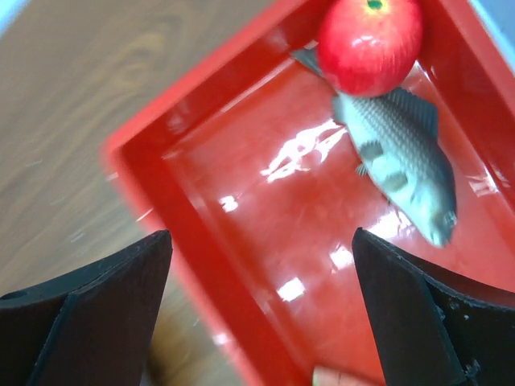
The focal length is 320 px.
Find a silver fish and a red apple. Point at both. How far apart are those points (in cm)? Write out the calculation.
Silver fish: at (399, 164), depth ≈ 25.8 cm
Red apple: at (369, 39), depth ≈ 21.9 cm
Difference across the image ≈ 9.1 cm
Depth difference = 25.8 − 21.9 = 3.9 cm
Distance = √(difference across the image² + depth difference²) = √(9.1² + 3.9²) = 9.9 cm
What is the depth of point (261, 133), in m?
0.32
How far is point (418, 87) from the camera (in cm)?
28.0
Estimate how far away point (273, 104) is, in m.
0.31
